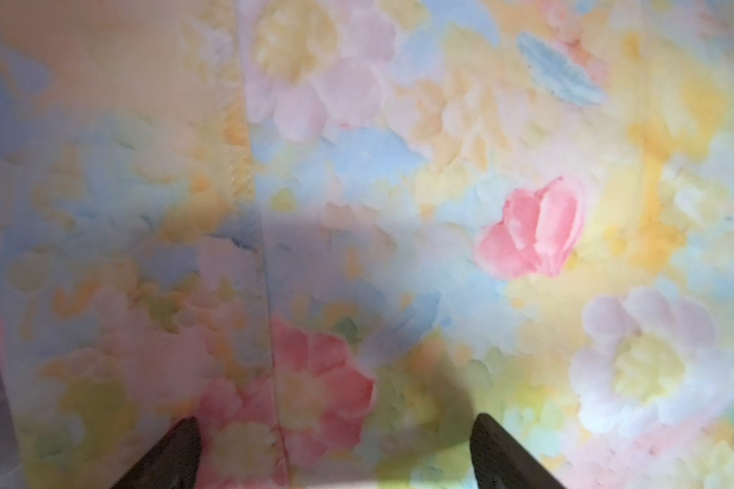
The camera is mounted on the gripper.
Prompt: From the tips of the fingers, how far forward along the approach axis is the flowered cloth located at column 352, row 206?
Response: approx. 2.4 cm

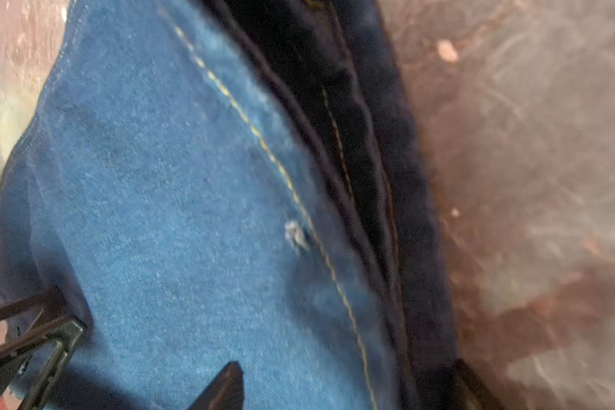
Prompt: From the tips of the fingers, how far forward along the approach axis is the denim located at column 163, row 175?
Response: approx. 4.7 cm

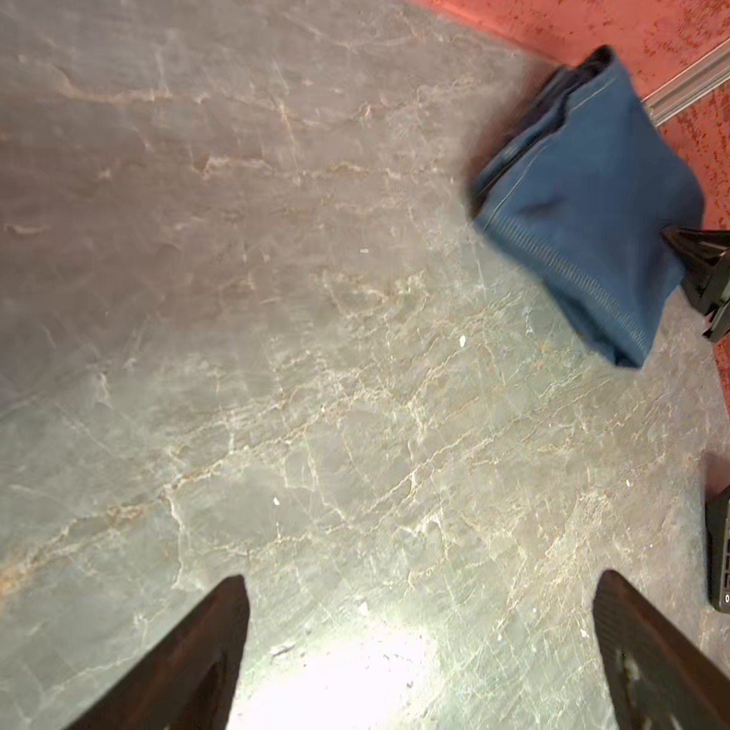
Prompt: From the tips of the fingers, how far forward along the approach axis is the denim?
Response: approx. 34.2 cm

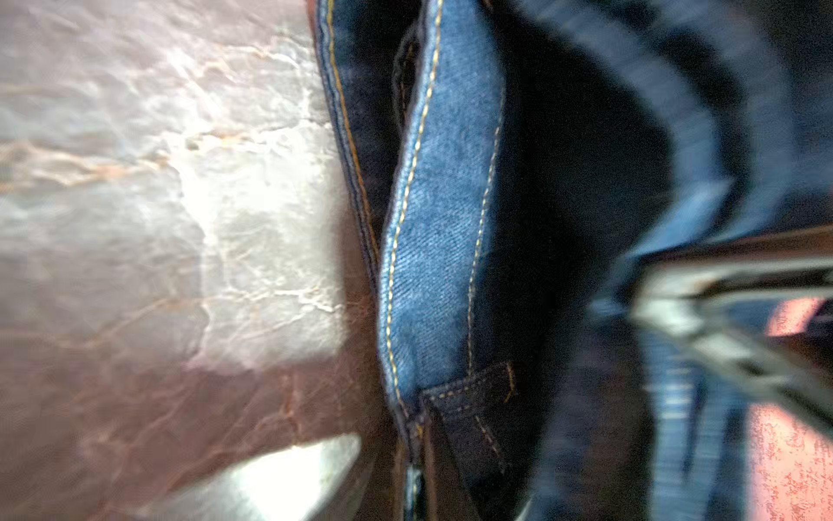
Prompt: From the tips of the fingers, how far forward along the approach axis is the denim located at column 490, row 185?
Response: approx. 2.8 cm

